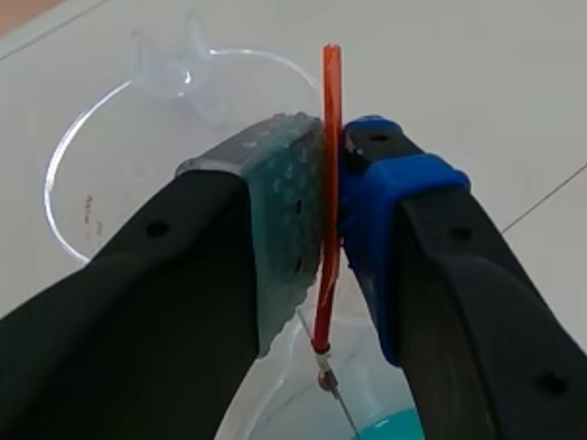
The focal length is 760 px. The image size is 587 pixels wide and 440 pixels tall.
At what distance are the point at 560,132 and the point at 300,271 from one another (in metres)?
0.242

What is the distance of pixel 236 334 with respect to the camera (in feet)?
0.343

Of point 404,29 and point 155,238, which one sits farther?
point 404,29

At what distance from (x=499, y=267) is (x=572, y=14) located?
0.321 meters

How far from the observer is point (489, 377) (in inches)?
2.63

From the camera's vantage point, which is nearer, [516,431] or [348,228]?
[516,431]

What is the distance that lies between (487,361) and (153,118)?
0.333 m

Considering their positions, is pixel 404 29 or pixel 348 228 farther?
pixel 404 29

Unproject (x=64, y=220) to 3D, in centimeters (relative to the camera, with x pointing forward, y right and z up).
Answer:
(36.4, -10.3, 0.1)

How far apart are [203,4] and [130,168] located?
0.350 feet

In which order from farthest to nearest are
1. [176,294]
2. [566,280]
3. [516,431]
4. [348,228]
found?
[566,280], [348,228], [176,294], [516,431]

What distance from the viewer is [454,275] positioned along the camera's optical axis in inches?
3.20

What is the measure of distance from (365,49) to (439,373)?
1.023ft

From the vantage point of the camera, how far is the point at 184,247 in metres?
0.089

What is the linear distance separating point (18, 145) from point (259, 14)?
0.137m

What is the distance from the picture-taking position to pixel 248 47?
394 mm

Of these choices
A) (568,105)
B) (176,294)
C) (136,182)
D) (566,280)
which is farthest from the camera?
(136,182)

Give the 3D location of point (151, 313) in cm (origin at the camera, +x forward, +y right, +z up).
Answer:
(8.4, -1.5, -1.0)

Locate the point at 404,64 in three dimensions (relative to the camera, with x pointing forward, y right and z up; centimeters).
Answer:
(36.8, 5.5, 7.7)

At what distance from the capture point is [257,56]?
0.389 metres

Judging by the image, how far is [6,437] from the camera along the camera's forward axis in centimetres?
6.5

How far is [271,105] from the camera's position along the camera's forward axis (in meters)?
0.373

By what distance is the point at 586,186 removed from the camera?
31.4 cm
